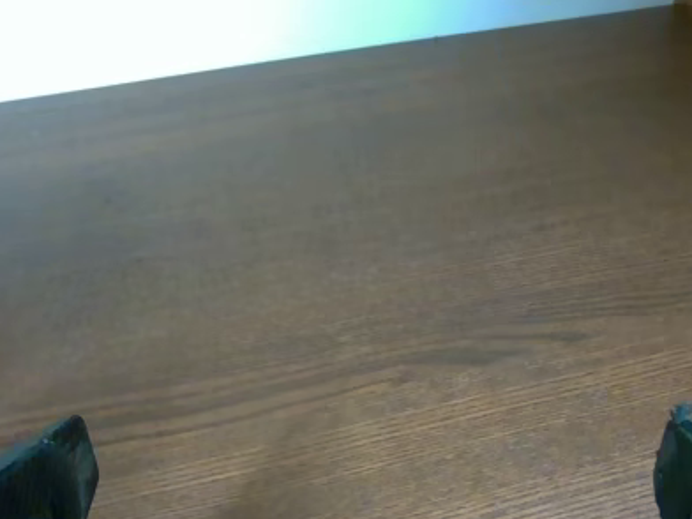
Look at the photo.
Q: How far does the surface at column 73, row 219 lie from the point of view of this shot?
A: approximately 41.2cm
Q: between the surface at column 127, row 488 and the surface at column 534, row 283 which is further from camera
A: the surface at column 534, row 283
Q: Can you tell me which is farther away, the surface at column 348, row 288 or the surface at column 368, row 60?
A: the surface at column 368, row 60
